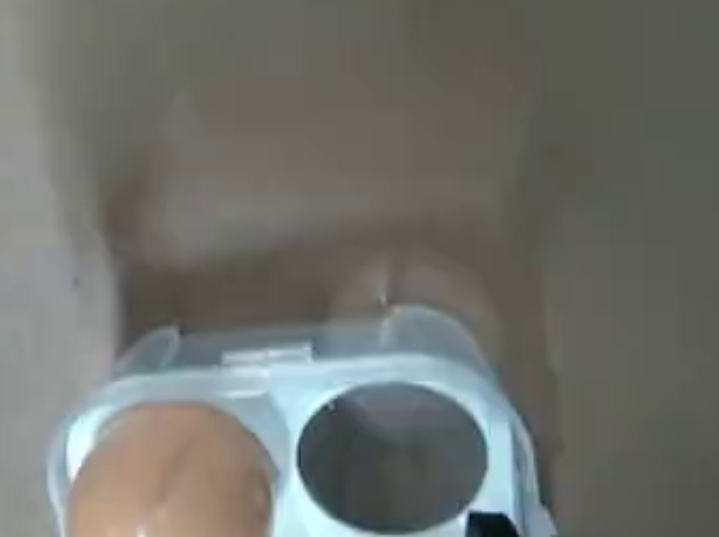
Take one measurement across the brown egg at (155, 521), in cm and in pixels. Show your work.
Actual size: about 4.0 cm
Edges: (67, 521), (269, 521)
Apparent size = 269 - 67 = 202 px
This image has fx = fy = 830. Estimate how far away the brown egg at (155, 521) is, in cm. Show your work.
Distance from the camera = focal length * actual size / apparent size = 830 * 4.0 / 202 = 16.4 cm
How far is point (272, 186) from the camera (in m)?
0.192
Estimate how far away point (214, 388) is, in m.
0.177
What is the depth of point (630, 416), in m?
0.201
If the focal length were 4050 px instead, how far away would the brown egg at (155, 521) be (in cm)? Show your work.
Distance from the camera = focal length * actual size / apparent size = 4050 * 4.0 / 202 = 80.2 cm
